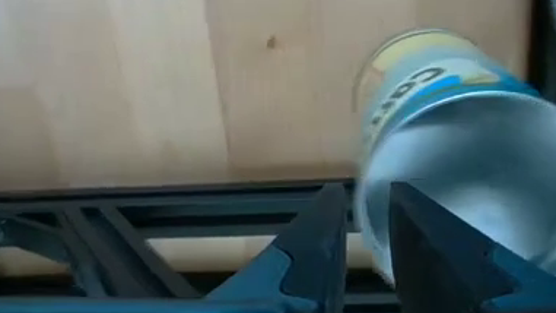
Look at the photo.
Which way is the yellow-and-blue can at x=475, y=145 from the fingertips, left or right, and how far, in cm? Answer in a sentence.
Taken left-right from the claw, the yellow-and-blue can at x=475, y=145 is located 3.0 cm right.
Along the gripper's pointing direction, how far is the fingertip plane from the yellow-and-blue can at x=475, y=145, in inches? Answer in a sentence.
Ignoring sideways offset, the yellow-and-blue can at x=475, y=145 is ahead of the fingertips along the gripper's pointing direction by 0.6 in.
